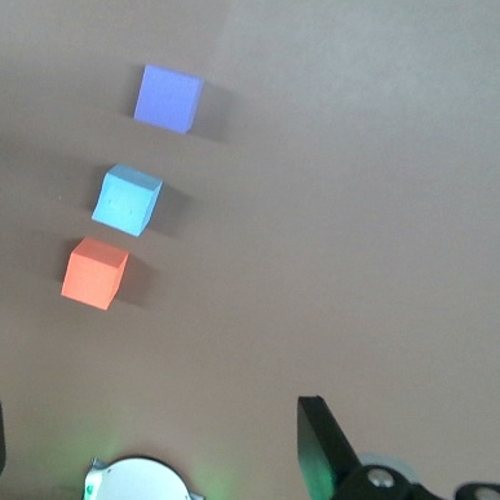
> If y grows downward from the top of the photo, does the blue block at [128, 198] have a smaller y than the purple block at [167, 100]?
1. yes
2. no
2.
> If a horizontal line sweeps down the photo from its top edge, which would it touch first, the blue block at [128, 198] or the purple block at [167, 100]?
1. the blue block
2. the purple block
2.
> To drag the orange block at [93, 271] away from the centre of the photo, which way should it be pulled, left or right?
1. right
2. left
2.
